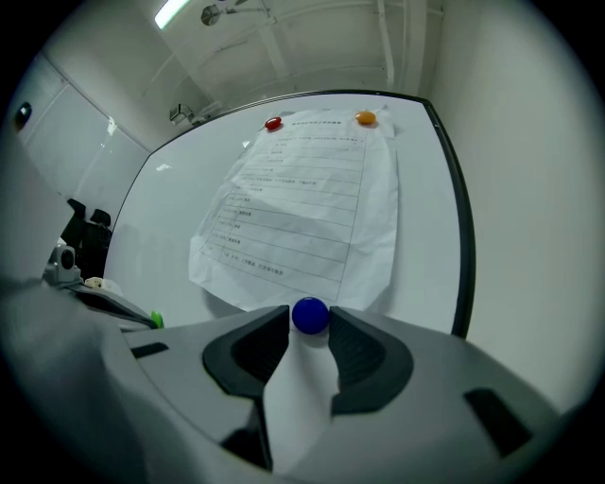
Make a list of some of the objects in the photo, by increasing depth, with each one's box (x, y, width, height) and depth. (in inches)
- white paper sheet: [189, 109, 209, 201], 5.3 in
- orange magnet: [355, 111, 21, 14], 5.9 in
- red magnet: [265, 117, 17, 13], 7.5 in

